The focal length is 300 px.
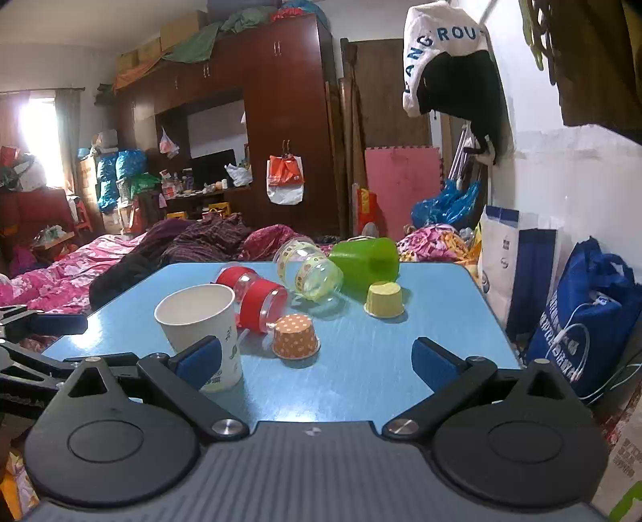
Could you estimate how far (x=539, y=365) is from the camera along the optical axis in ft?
0.238

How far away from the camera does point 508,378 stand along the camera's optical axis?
7.5 cm

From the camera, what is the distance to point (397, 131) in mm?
2476

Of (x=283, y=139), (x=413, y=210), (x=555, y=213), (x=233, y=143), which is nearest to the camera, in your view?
(x=555, y=213)

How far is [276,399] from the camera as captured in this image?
0.227 m

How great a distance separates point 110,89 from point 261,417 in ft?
14.303

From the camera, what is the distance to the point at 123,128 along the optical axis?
2701 mm

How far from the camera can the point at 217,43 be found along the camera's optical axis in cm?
209.9

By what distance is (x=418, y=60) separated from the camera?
37.47 inches

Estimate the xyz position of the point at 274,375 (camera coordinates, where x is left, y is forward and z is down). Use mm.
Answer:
(38, 256, 92)

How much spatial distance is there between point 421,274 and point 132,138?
357.8 cm

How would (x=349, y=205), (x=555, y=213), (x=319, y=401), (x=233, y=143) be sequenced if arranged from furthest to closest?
(x=233, y=143)
(x=349, y=205)
(x=555, y=213)
(x=319, y=401)

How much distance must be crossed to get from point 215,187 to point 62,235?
162.6 centimetres

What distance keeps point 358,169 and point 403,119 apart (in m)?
0.660

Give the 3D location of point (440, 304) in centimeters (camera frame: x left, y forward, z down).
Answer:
(-15.0, 34.6, 3.9)

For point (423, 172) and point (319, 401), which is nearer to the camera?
point (319, 401)

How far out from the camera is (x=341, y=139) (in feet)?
7.943

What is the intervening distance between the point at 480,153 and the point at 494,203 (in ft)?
0.888

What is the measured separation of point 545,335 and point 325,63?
2.518 meters

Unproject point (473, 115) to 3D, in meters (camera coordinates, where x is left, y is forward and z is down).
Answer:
(-0.651, 1.011, -0.656)

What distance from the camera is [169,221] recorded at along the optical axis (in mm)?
1369

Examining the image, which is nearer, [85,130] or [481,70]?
[481,70]

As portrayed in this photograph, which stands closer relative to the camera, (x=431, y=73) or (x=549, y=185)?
(x=549, y=185)
